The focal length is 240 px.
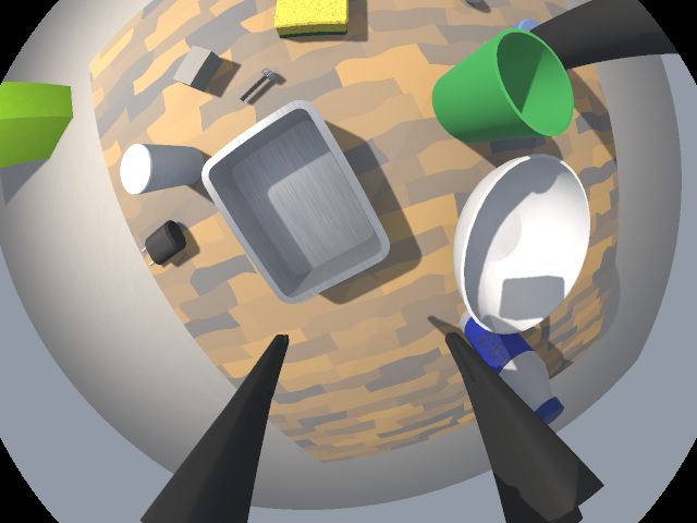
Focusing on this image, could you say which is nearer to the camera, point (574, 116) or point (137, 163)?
point (137, 163)

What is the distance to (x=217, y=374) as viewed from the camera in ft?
3.947

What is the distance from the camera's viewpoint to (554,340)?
316 mm

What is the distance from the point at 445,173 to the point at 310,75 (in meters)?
0.160

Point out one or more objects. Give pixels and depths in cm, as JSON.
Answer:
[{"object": "mug", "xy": [485, 97], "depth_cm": 11.4}, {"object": "tray", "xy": [295, 204], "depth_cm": 21.7}, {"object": "charger", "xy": [164, 243], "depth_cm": 20.1}, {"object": "bottle", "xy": [515, 366], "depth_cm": 17.1}, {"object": "bolt", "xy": [259, 83], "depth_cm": 16.8}, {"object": "cylinder", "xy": [159, 167], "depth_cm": 13.3}]

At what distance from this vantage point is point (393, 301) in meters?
0.263

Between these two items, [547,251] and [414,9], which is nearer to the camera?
[414,9]

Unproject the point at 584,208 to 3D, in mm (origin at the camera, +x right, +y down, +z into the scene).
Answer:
(239, -54, 159)

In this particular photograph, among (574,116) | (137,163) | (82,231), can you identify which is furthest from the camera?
(82,231)

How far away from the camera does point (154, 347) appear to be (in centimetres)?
113.3

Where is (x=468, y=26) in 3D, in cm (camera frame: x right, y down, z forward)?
(13.0, -25.4, 15.0)

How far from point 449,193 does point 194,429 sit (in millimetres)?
2526

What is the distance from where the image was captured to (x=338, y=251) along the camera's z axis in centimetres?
23.6

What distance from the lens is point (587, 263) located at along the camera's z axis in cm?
26.1

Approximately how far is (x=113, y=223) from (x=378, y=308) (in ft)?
4.651

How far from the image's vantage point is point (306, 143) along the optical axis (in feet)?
0.648

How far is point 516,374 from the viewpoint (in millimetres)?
165

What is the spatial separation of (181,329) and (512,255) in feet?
4.736
